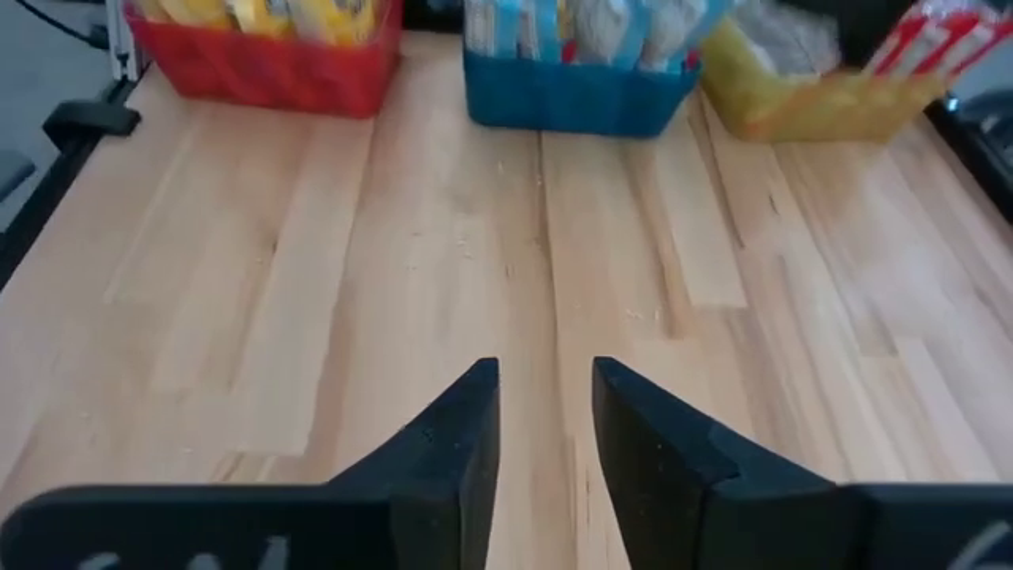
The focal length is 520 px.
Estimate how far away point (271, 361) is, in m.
0.295
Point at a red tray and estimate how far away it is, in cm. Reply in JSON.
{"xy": [260, 72], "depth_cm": 38.6}
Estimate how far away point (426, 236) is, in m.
0.357
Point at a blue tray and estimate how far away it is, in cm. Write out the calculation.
Pixel: (578, 92)
Edge pixels: (466, 87), (679, 102)
Size in pixels = sqrt((679 - 466)^2 + (102 - 87)^2) = 214 px
Physical size ≈ 16.8 cm
Distance = focal length * physical size / size in pixels = 520 * 16.8 / 214 = 40.8 cm
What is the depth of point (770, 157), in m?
0.443
